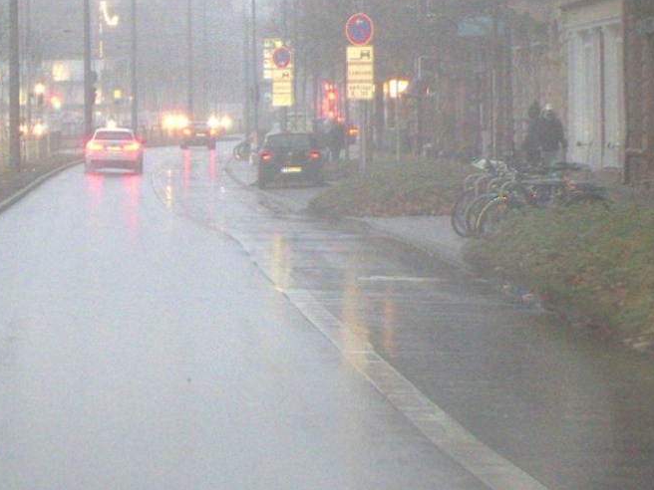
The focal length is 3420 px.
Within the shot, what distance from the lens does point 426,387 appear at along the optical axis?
65.2 meters

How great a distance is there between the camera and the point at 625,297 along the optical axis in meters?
28.7

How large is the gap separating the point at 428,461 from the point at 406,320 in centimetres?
270

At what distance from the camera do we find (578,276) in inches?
1279

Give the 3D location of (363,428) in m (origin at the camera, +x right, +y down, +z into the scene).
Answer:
(0.70, 3.47, 65.14)

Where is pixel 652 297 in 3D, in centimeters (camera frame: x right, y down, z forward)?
(267, 43, 2814)

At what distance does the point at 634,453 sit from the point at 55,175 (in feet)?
119

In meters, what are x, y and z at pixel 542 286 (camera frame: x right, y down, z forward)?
(2.22, 0.42, 35.23)

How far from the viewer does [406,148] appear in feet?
213

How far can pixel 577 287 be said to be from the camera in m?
32.4

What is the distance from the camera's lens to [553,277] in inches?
1377

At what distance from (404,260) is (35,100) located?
1240 cm

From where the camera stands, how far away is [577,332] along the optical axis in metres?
31.9

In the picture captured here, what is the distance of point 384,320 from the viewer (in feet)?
214

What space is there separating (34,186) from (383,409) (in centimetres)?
1252

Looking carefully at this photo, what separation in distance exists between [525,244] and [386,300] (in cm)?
2662

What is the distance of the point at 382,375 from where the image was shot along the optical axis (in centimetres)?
6519

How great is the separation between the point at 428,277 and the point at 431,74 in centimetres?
385
